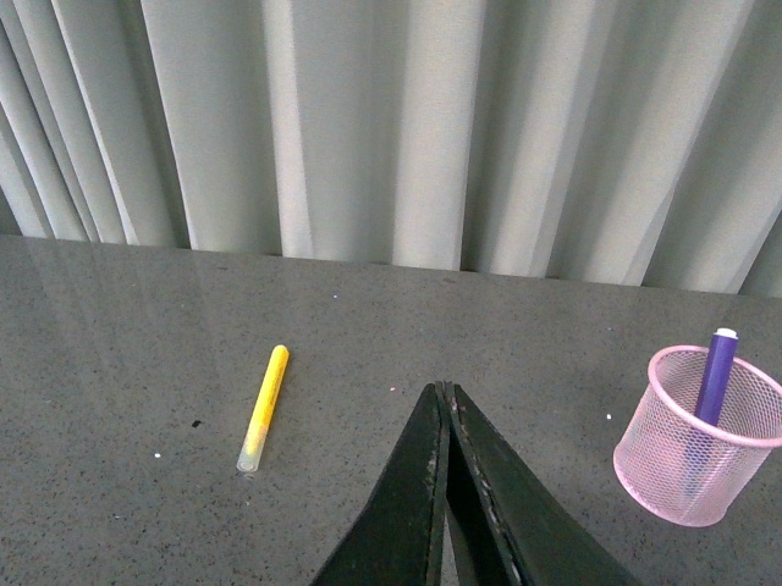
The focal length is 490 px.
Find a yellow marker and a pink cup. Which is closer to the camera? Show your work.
Yellow marker: pixel (265, 404), depth ≈ 40.4 cm
Pink cup: pixel (699, 437), depth ≈ 29.9 cm
Compare the depths: 29.9 < 40.4
Closer: pink cup
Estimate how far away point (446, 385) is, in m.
0.095
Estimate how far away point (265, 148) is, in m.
0.600
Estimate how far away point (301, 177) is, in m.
0.566
